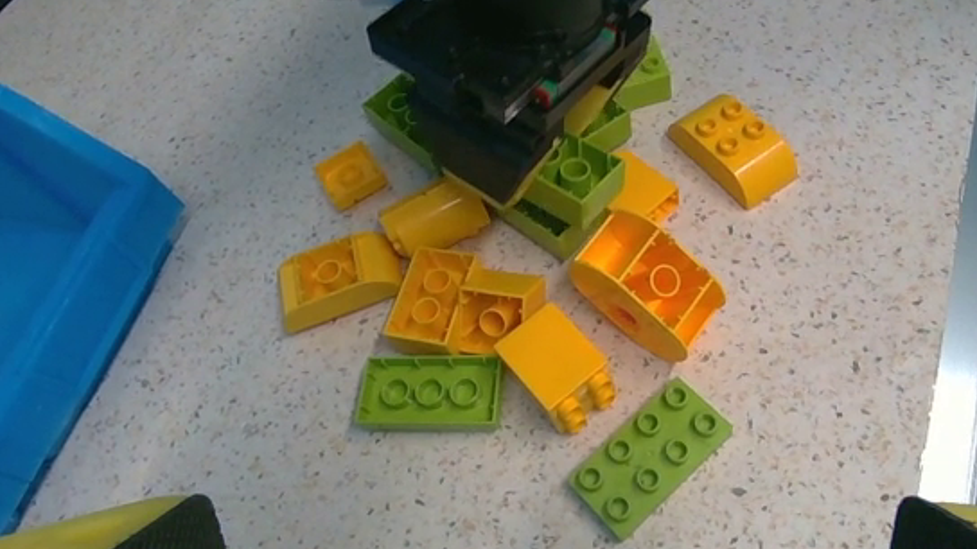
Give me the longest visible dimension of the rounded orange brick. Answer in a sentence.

The estimate for the length of the rounded orange brick is 56 mm.

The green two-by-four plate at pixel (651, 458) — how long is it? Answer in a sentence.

The estimated length of the green two-by-four plate at pixel (651, 458) is 63 mm.

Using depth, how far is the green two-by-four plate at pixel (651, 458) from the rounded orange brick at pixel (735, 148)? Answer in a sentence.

As the crow flies, the green two-by-four plate at pixel (651, 458) to the rounded orange brick is 153 mm.

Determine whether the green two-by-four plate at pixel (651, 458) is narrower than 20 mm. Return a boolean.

false

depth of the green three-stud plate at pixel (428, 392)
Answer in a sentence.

The green three-stud plate at pixel (428, 392) appears at a camera distance of 313 mm.

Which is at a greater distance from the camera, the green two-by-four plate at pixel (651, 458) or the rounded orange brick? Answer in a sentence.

In terms of distance to the camera, between the green two-by-four plate at pixel (651, 458) and the rounded orange brick the larger belongs to the rounded orange brick.

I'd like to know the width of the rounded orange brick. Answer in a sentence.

From the image, the width of the rounded orange brick is estimated at 36 mm.

